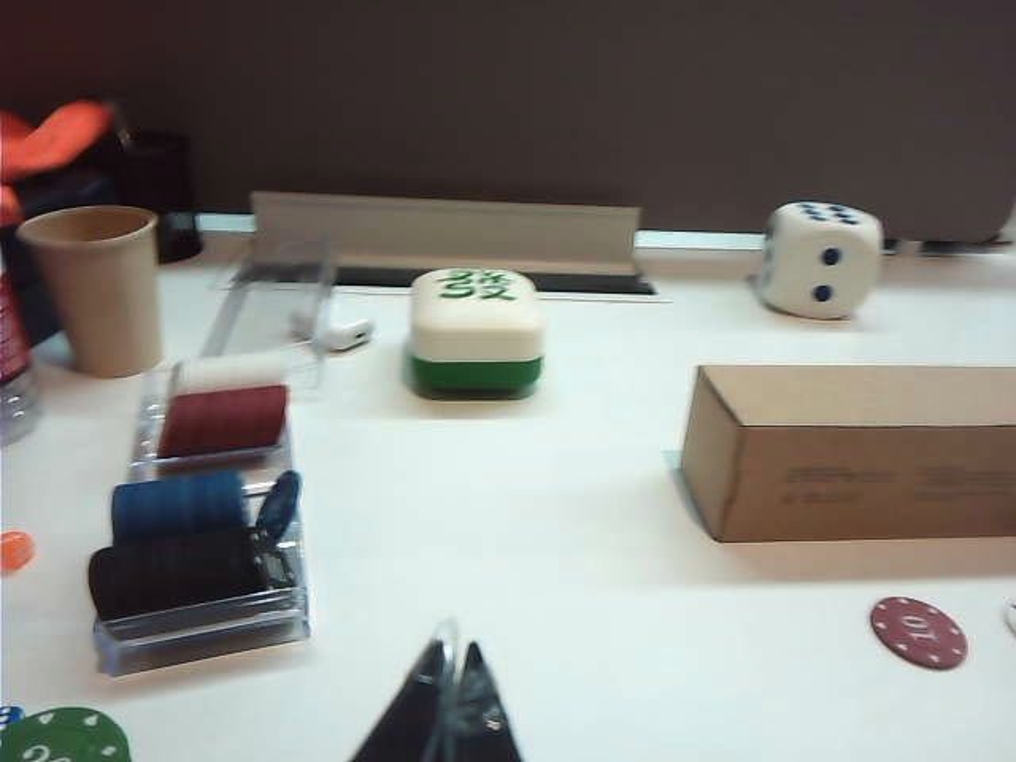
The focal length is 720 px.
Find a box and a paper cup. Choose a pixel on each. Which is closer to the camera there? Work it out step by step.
Box: pixel (856, 454), depth ≈ 34.0 cm
Paper cup: pixel (96, 286), depth ≈ 42.6 cm
Depths: 34.0 < 42.6
Closer: box
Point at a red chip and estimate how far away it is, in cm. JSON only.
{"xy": [919, 632], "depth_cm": 31.0}
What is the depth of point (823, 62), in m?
0.665
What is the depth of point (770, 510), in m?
0.349
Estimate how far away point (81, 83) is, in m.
0.624
